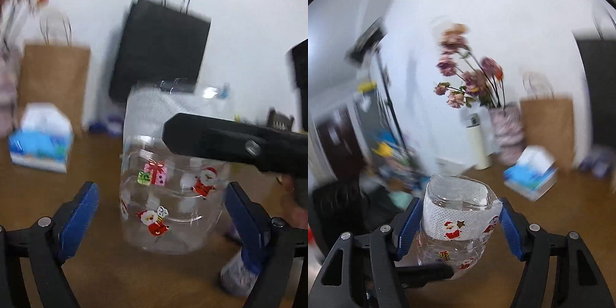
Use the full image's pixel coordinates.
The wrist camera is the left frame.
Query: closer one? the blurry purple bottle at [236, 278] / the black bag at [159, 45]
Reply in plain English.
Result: Checking the blurry purple bottle at [236, 278] against the black bag at [159, 45], the one with less depth is the blurry purple bottle.
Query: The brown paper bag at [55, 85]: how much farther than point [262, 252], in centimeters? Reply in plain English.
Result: The depth offset of the brown paper bag at [55, 85] relative to point [262, 252] is 37 centimeters.
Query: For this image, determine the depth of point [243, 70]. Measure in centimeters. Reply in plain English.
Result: Point [243, 70] appears at a camera distance of 80 centimeters.
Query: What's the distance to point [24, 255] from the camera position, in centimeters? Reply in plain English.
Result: Point [24, 255] has a depth from the camera of 6 centimeters.
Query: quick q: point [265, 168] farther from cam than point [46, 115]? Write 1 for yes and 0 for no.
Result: 0
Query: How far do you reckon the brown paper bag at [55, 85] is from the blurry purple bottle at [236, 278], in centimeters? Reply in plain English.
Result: The brown paper bag at [55, 85] and the blurry purple bottle at [236, 278] are 57 centimeters apart.
